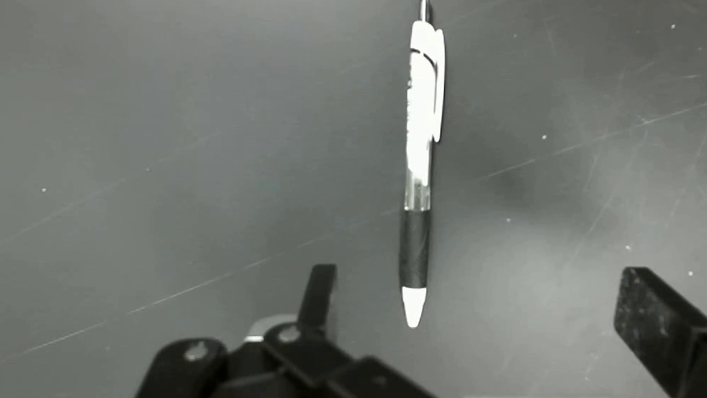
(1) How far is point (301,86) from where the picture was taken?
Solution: 9.1 inches.
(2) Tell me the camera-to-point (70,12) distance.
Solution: 9.5 inches.
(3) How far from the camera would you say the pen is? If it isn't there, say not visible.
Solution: 8.8 inches.
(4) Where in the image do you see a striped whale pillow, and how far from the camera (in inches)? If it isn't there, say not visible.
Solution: not visible
